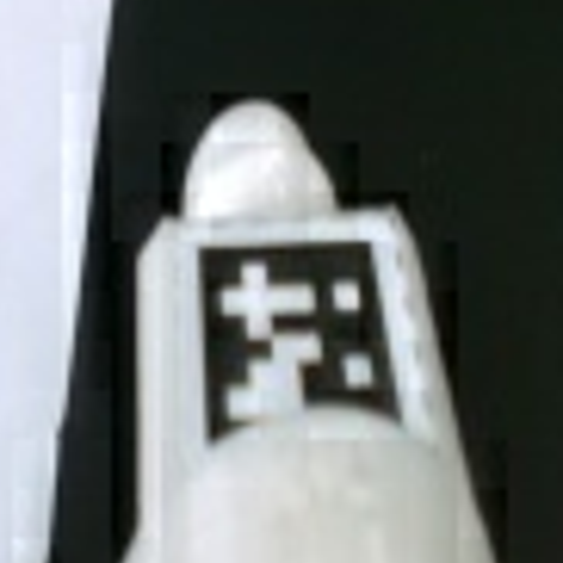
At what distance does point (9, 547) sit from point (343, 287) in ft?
0.17

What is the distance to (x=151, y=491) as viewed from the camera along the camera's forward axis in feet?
0.31

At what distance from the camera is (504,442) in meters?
0.14

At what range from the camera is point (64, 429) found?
13.9 centimetres

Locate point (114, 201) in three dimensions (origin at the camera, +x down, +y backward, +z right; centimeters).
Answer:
(-0.7, -16.0, -2.7)

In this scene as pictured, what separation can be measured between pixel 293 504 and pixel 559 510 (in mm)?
68

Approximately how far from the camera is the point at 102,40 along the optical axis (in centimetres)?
17.6

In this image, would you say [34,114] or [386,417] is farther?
[34,114]

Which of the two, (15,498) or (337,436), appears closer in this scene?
(337,436)

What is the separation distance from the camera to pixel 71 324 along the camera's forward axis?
0.485 feet

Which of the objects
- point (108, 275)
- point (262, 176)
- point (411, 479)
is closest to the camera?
point (411, 479)

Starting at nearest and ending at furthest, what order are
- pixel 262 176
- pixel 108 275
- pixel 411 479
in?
pixel 411 479
pixel 262 176
pixel 108 275

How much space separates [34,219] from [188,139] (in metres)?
0.03

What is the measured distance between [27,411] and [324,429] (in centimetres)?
6.4

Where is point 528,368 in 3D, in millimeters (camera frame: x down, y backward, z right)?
(8, -151, 38)

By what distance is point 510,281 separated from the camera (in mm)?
159

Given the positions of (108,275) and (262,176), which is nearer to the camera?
(262,176)

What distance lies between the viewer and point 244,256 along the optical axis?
0.11 meters

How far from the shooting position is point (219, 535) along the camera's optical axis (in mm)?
85

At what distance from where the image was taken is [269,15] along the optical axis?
0.18 m

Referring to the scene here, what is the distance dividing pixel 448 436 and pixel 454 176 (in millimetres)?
71

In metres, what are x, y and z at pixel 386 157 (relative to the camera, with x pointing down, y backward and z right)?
(-0.012, -0.169, 0.018)

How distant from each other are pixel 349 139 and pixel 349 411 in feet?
0.26
